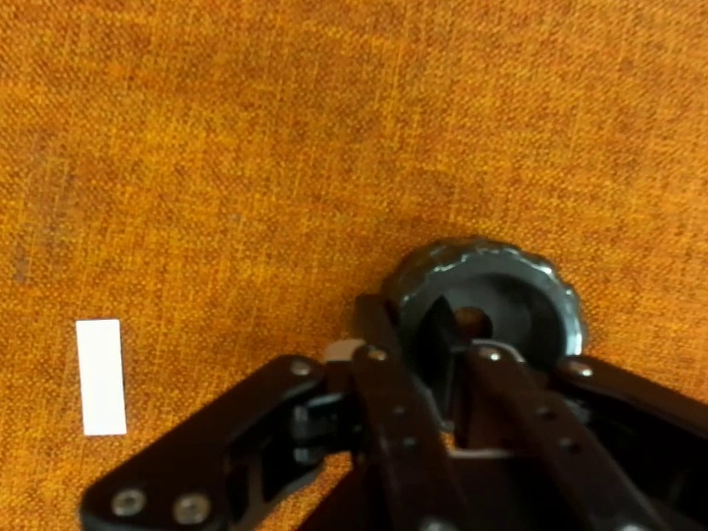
[INFO] the white strip end-to-end length: 4 cm.
